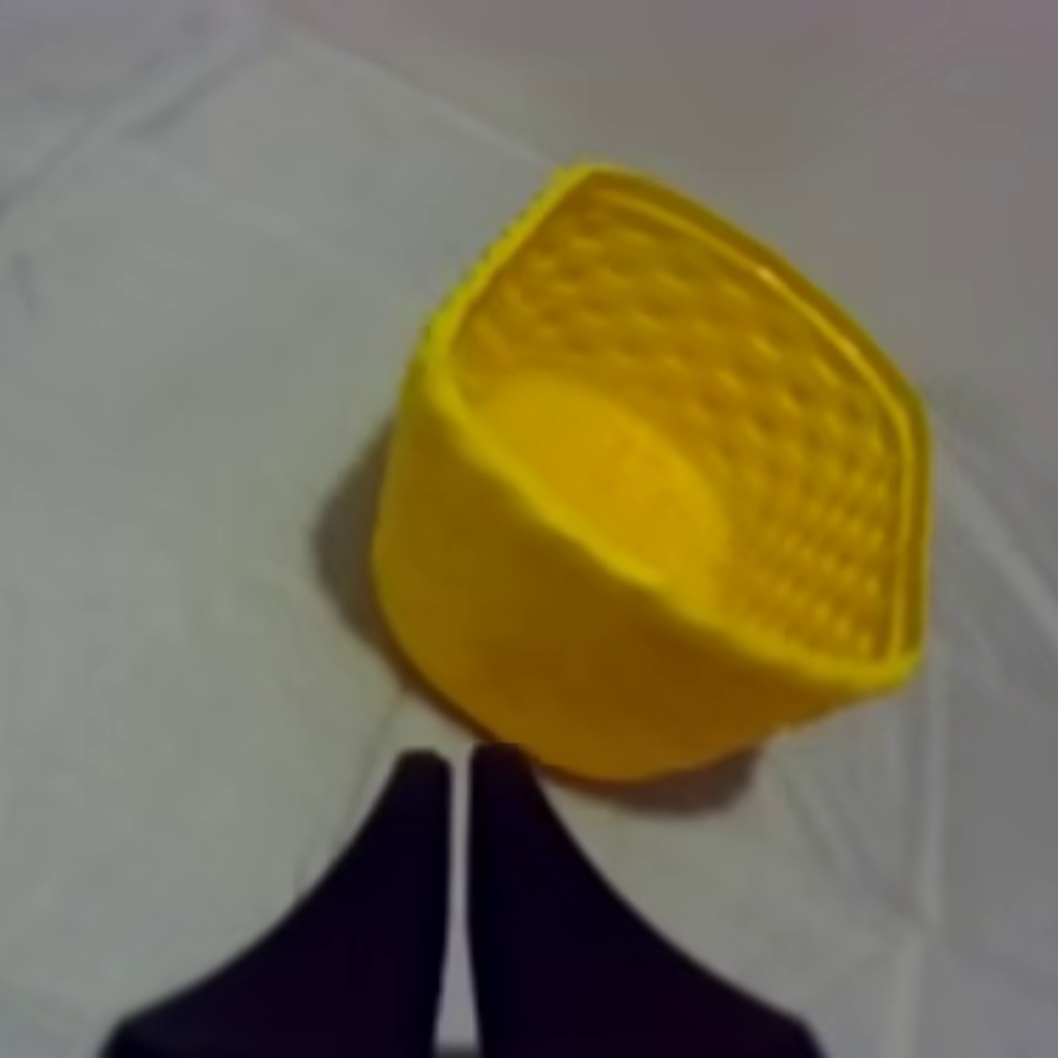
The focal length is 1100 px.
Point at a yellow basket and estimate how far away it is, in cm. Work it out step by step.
Pixel: (566, 597)
Endpoints: (434, 320), (862, 694)
Size in pixels = √((862 - 434)² + (694 - 320)²) = 568 px
Physical size ≈ 15.9 cm
Distance from the camera = focal length × physical size / size in pixels = 1100 × 15.9 / 568 = 30.8 cm
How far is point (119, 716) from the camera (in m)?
0.302
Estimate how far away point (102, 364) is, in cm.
37.8
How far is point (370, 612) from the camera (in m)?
0.367
